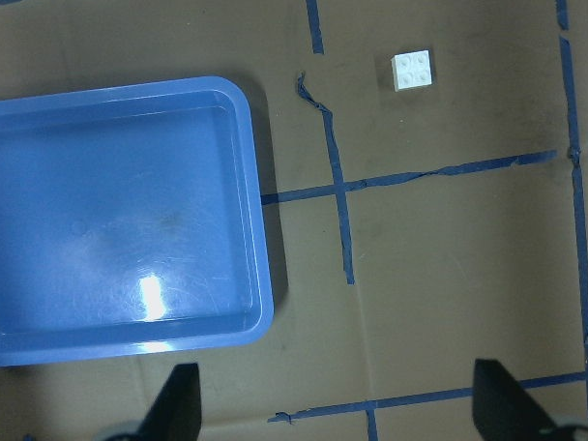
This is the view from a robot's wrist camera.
- Give the along-axis distance from the fingertip plane to the blue tray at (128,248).
- ~312 mm.
- to reach the blue tray do the jaws go right? True or false?
- False.
